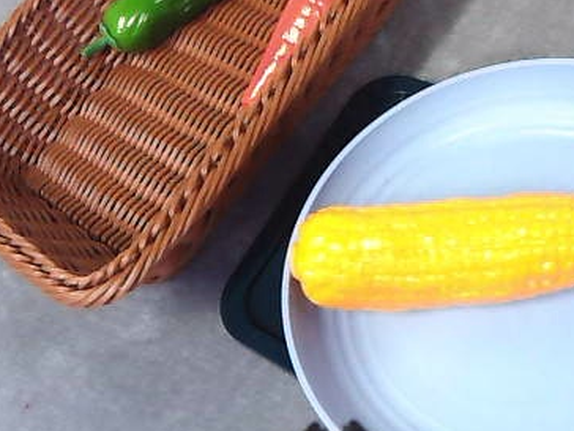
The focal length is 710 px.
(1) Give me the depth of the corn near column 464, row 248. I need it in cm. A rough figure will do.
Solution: 27 cm
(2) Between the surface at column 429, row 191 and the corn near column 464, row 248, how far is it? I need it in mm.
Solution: 68 mm
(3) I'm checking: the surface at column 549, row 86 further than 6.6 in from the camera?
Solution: yes
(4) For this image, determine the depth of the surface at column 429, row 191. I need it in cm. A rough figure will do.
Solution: 33 cm
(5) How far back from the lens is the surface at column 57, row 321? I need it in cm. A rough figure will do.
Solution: 38 cm
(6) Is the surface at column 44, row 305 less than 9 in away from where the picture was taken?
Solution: no
